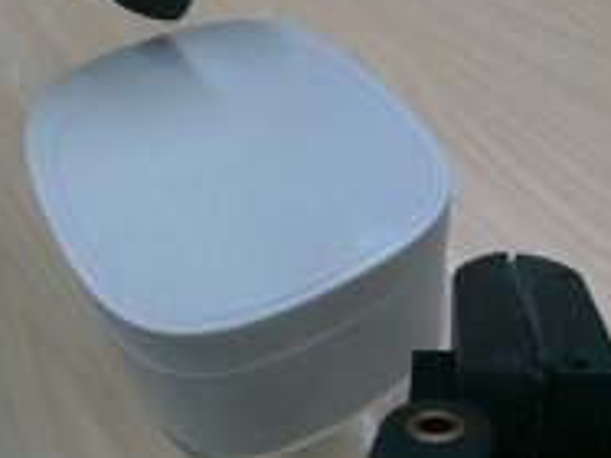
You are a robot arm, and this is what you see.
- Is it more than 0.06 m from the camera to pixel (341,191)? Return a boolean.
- True
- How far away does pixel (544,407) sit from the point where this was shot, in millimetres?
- 73 mm.
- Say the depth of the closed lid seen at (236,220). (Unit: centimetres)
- 13.6 cm.
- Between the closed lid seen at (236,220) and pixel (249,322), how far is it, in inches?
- 0.9 in.
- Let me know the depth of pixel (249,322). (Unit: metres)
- 0.123 m.
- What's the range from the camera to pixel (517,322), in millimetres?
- 83 mm.
